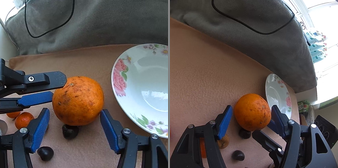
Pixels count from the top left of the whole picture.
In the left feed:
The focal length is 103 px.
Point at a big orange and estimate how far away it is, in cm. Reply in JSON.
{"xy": [78, 100], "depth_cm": 11.3}
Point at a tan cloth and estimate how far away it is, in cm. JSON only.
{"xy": [90, 154], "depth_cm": 11.2}
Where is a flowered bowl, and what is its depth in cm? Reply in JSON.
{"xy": [121, 79], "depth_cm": 14.4}
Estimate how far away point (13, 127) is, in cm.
19.0
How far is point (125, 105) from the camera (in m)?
0.110
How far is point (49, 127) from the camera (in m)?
0.163
